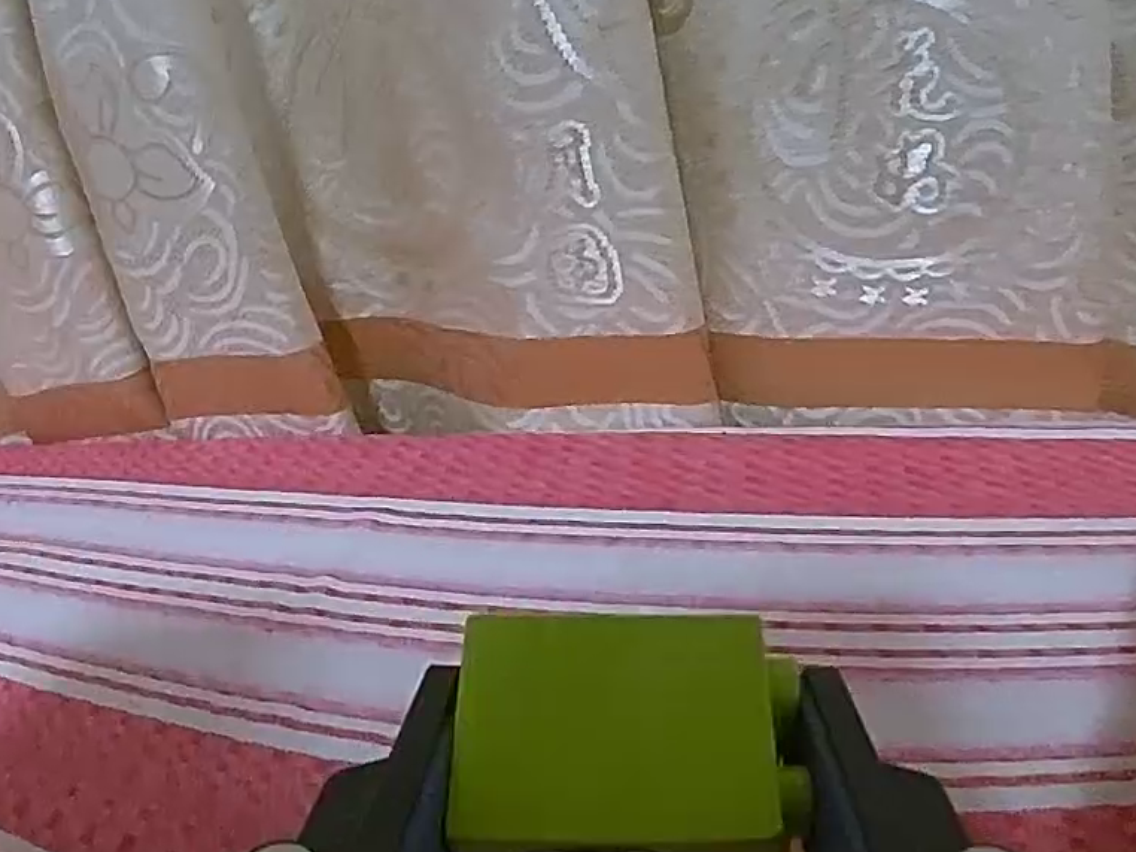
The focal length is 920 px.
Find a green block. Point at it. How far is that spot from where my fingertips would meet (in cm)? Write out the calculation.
Where the fingertips would meet: at (633, 707), depth ≈ 12.9 cm
Green block: at (619, 778), depth ≈ 9.9 cm
Forward = object depth - fingertip depth = 9.9 - 12.9 = -3.0 cm
Right of the fingertips ≈ -0.2 cm
Down from the fingertips ≈ 0.0 cm
Straight-line distance = sqrt(forward^2 + right^2 + down^2) = sqrt((-3.0)^2 + (-0.2)^2 + 0.0^2) = 3.0 cm
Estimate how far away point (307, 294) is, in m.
0.353
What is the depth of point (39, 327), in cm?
35.5
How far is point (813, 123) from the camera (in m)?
0.296
